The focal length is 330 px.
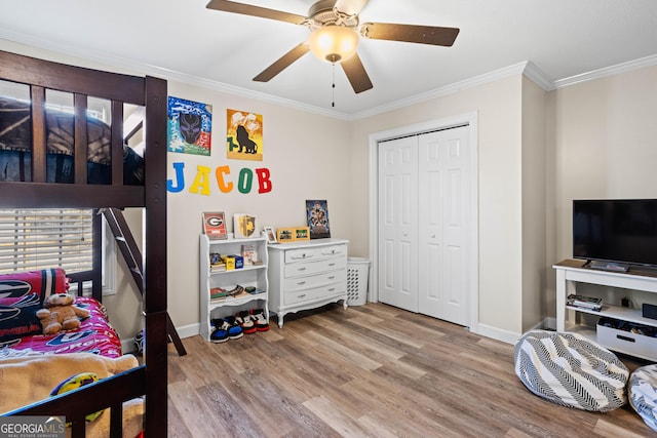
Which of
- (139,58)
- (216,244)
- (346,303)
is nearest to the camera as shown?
(139,58)

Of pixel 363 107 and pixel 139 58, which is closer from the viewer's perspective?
pixel 139 58

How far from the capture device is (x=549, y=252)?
3.27 m

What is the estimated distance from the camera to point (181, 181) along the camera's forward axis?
3.02m

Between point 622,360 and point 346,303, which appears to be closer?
point 622,360

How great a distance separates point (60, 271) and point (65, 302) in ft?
0.99

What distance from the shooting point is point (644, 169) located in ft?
9.09

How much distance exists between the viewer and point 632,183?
282cm

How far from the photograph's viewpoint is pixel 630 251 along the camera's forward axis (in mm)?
2574

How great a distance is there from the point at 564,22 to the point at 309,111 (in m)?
2.55

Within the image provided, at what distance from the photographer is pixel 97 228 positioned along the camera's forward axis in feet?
8.73

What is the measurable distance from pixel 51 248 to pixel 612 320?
4.52m

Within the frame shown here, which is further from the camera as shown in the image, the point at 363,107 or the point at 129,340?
the point at 363,107

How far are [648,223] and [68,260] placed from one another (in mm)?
4472

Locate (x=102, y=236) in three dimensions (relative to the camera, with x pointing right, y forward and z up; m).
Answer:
(-1.85, 2.68, -0.14)

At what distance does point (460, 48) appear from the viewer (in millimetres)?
2523

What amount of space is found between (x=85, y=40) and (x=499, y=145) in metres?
3.44

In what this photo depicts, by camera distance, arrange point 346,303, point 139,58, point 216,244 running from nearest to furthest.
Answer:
1. point 139,58
2. point 216,244
3. point 346,303

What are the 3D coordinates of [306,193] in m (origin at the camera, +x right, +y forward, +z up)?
(-0.27, 3.99, 0.31)

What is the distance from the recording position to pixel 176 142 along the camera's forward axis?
299cm

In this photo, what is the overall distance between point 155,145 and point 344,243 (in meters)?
2.86

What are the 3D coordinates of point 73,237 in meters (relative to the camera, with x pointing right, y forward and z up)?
(-2.00, 2.56, -0.14)

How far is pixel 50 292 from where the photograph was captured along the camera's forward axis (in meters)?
2.22
